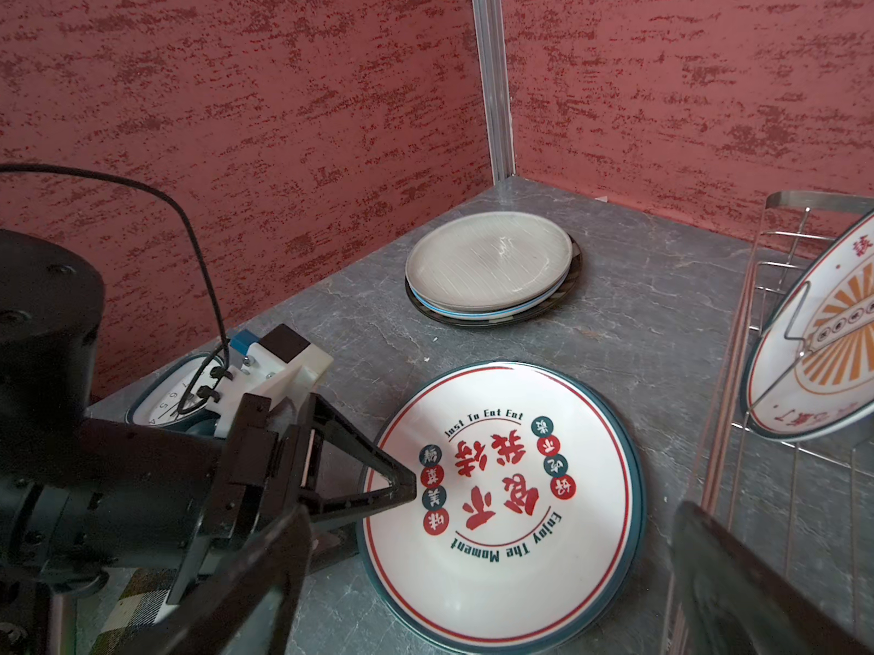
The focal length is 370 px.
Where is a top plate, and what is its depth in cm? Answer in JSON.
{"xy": [489, 260], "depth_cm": 47.4}
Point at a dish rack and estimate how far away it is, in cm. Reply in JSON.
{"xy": [843, 526], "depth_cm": 24.0}
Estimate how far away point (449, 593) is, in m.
0.23
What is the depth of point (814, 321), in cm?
28.4
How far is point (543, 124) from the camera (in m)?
0.66
